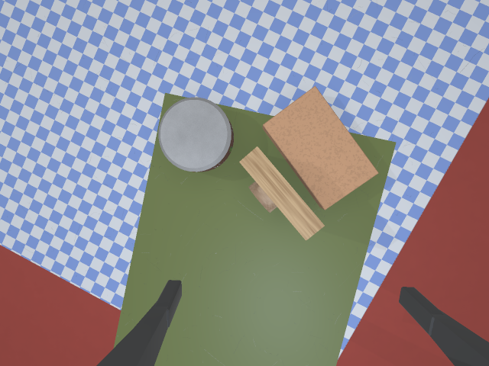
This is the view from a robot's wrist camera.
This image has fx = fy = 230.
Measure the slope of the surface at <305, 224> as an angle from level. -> 0 degrees
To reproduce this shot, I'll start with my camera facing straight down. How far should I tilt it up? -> 5 degrees
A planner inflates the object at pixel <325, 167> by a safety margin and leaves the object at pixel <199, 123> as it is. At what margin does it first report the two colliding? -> 3.6 cm
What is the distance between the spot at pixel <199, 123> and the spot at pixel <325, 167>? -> 15.1 cm
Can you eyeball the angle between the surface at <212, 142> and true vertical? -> 90 degrees
